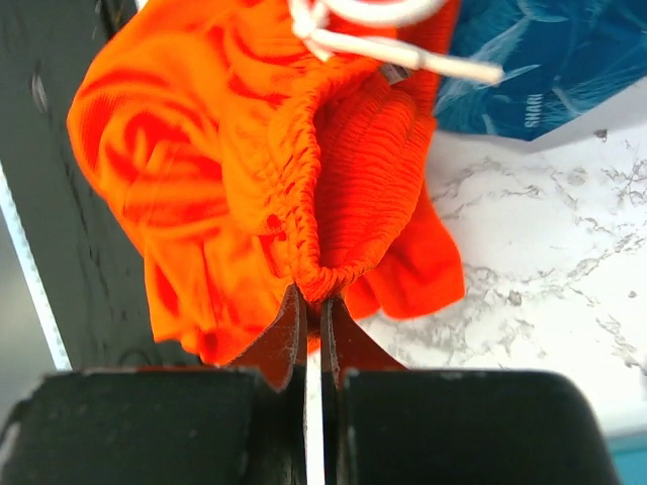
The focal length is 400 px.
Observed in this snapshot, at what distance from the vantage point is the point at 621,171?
0.272 meters

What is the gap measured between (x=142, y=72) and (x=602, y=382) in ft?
1.290

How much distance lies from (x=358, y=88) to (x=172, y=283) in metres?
0.193

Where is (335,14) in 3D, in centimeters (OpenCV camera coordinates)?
(0.6, -10.0, 17.1)

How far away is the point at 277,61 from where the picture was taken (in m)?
0.189

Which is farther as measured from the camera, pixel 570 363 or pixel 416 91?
pixel 570 363

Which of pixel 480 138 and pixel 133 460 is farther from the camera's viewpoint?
pixel 480 138

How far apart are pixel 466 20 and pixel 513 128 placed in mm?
80

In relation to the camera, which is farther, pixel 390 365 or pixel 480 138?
pixel 480 138

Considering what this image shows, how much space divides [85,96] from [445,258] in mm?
261

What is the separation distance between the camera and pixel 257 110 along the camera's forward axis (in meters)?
0.186

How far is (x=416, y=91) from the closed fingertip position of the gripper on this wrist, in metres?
0.115

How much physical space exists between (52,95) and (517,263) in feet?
1.216

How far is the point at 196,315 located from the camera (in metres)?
0.287

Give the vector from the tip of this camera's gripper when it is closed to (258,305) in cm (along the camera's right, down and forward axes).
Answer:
(-4.5, 2.5, 14.3)

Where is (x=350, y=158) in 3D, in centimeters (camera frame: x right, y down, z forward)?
(1.2, -3.6, 16.6)

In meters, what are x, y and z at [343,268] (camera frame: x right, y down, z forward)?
(0.007, 0.009, 0.135)

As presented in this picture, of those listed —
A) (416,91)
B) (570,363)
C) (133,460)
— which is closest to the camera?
(133,460)

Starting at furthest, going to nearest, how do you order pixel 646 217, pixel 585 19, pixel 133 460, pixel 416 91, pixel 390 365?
pixel 646 217, pixel 585 19, pixel 416 91, pixel 390 365, pixel 133 460

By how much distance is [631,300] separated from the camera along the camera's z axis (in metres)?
0.286

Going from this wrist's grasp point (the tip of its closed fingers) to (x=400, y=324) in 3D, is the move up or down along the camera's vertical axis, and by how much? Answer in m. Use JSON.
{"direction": "down", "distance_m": 0.042}

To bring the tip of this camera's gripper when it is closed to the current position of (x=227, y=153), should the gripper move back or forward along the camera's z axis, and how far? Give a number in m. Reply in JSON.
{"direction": "forward", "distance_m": 0.038}

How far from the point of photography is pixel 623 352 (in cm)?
29.3

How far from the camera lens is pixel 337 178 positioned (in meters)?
0.162

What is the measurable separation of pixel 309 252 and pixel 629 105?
0.883 feet

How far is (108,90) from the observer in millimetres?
251

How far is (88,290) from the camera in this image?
32.0 centimetres
